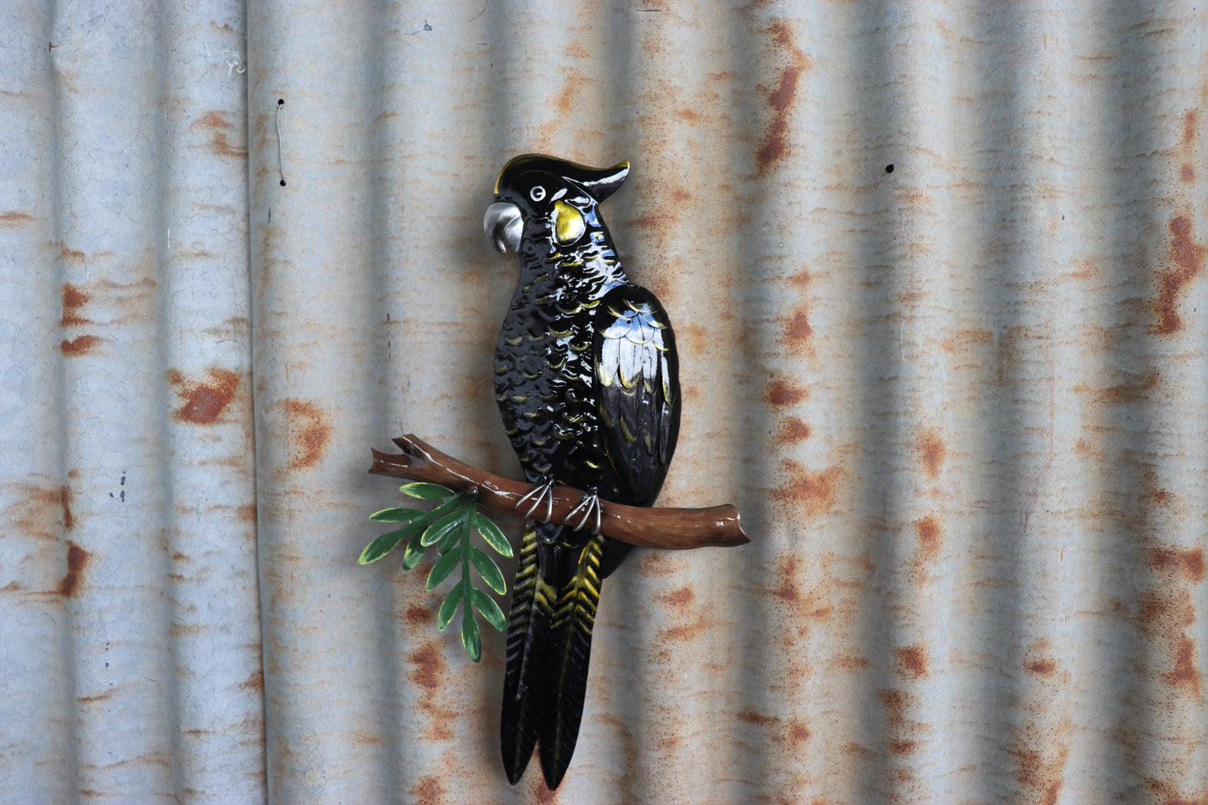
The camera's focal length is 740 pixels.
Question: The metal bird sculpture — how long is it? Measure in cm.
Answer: 37.2 cm

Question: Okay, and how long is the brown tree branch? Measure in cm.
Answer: 22.8 cm

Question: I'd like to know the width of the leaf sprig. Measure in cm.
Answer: 8.7 cm

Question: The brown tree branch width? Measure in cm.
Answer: 2.0 cm

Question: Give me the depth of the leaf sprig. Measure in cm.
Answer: 46.1 cm

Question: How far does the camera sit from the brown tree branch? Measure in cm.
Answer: 44.6 cm

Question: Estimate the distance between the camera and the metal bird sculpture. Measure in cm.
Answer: 44.1 cm

